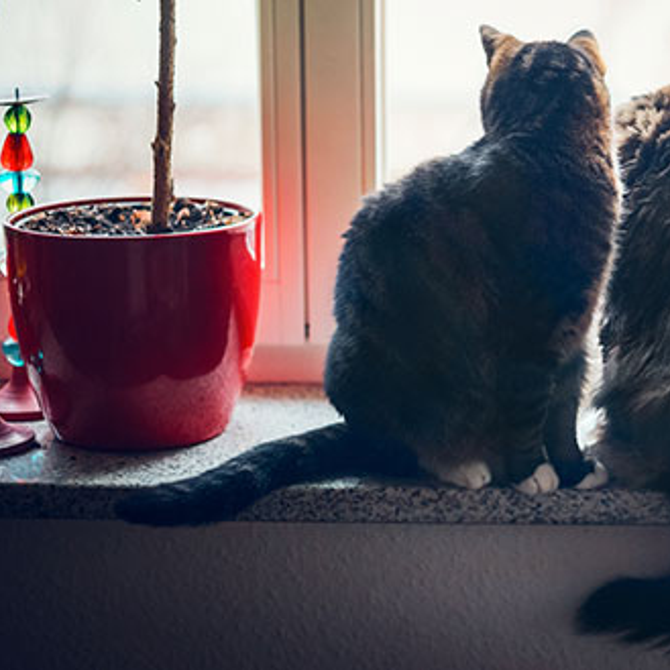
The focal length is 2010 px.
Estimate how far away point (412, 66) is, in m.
1.856
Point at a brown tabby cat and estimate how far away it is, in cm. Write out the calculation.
Pixel: (461, 304)
Endpoints: (216, 520), (603, 64)
Size in pixels = √((603 - 216)² + (520 - 64)²) = 598 px
True size ≈ 48.9 cm
Depth = focal length · true size / size in pixels = 2010 · 48.9 / 598 = 164.4 cm
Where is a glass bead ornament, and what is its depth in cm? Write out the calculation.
Pixel: (15, 204)
Endpoints: (15, 420), (19, 90)
Size in pixels = √((19 - 15)² + (420 - 90)²) = 330 px
True size ≈ 29.1 cm
Depth = focal length · true size / size in pixels = 2010 · 29.1 / 330 = 177.2 cm
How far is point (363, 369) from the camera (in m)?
1.642
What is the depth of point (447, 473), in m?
1.684
